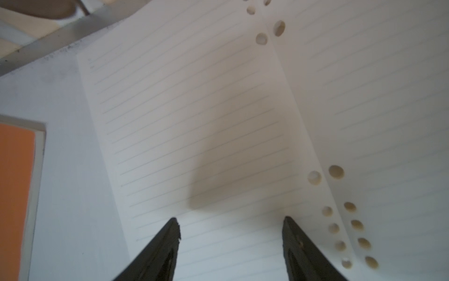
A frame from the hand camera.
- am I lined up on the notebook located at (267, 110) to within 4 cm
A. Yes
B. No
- B
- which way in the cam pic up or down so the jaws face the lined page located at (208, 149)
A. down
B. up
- B
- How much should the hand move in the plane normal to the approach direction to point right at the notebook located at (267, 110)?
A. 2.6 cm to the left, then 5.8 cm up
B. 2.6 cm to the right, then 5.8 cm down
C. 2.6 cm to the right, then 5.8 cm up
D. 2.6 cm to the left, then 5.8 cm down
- C
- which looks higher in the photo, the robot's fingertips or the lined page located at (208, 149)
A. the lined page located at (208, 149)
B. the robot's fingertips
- A
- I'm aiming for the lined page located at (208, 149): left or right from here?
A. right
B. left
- B
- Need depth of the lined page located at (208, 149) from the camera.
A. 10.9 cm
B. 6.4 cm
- A
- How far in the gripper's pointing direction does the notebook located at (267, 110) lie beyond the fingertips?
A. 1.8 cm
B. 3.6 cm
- B
